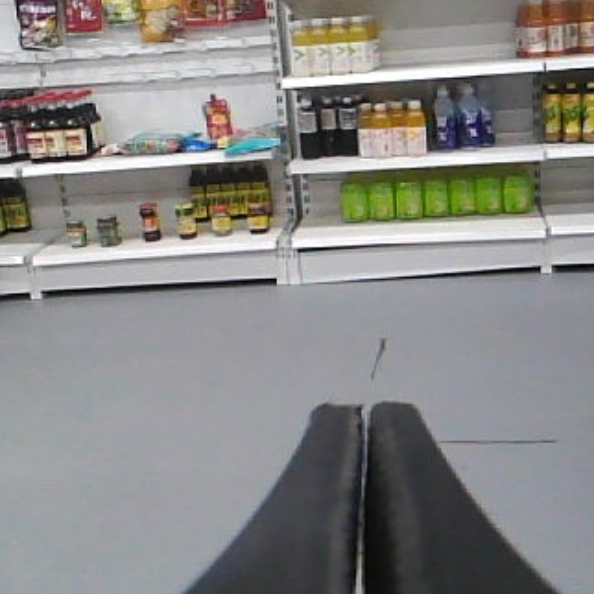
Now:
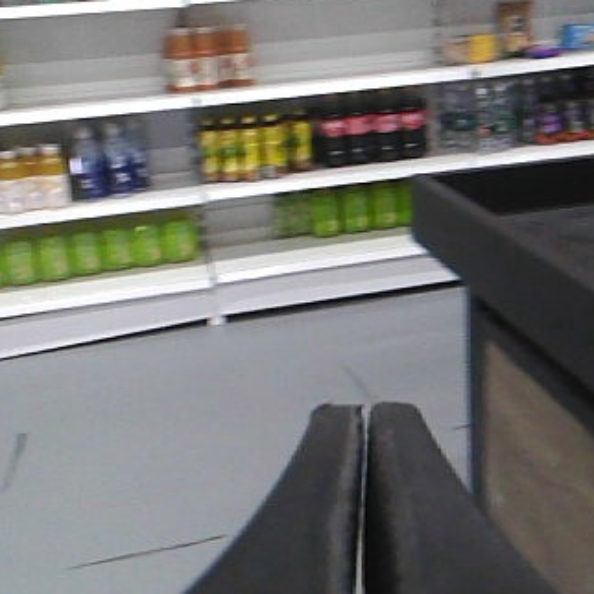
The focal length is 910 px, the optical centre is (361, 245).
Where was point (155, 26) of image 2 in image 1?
out of view
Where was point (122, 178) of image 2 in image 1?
[472, 133]
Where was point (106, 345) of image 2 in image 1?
[448, 279]
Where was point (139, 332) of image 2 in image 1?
[476, 272]
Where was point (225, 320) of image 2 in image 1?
[554, 269]
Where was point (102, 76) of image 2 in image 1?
[461, 42]
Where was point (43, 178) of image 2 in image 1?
[407, 128]
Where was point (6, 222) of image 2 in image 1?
[374, 164]
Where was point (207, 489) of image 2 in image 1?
[538, 404]
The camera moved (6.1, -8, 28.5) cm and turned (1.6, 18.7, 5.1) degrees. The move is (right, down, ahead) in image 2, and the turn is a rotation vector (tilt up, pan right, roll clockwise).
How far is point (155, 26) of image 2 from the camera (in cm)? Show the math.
Match in image 1: out of view, so can't triangulate
Estimated depth ≈ 299.4 cm
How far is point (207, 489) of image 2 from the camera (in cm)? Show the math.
Match in image 1: (538, 404)
Lens distortion: small
With the camera's turn undone = (538, 404) rotated by (-1.6, -18.7, -5.1) degrees = (253, 425)
Parallax in y = 425 - 489 = -64 px
Pixels from centre = 425 - 245 = 180 px
Depth = (focal length * move down - pixels from centre * move ahead) / parallax = (910 * (-8) - 180 * 28.5) / (-64) = (-7280 - 5130) / (-64) = -12410 / (-64) = 193.9 cm
